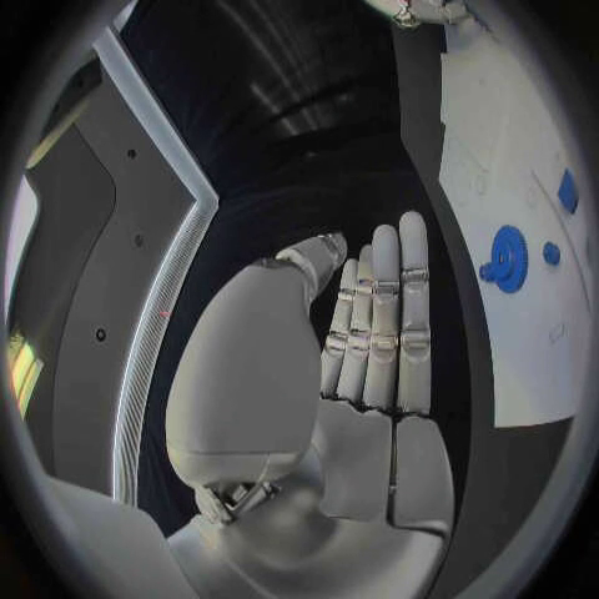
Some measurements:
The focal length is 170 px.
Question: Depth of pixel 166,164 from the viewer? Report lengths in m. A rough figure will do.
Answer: 1.19

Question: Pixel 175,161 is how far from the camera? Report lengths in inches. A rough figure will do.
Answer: 50

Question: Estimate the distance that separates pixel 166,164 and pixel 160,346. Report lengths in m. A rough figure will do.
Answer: 1.43

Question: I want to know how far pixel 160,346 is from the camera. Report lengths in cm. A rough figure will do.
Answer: 112

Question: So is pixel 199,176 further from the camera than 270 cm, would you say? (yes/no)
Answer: no

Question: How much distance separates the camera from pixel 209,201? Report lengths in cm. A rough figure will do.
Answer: 158

